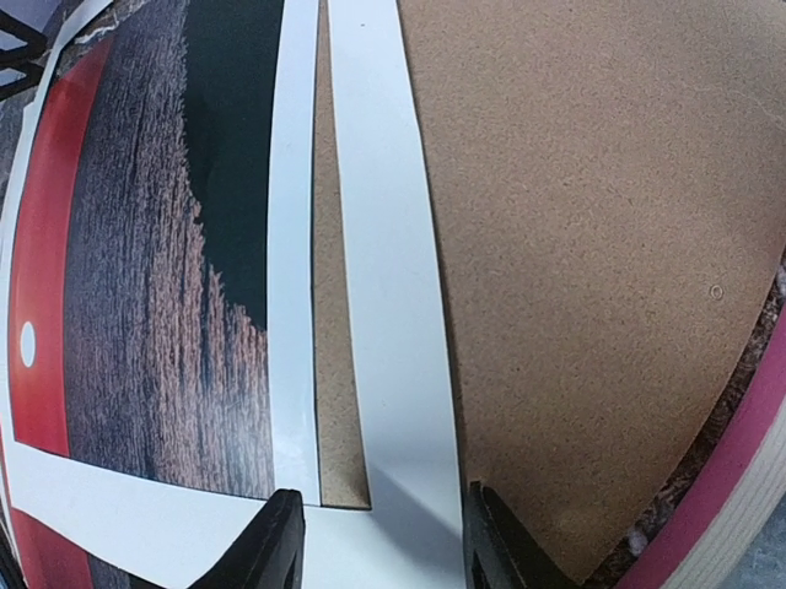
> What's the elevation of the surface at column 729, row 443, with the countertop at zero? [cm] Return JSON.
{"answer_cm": 0.0}
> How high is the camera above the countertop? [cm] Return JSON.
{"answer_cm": 10.3}
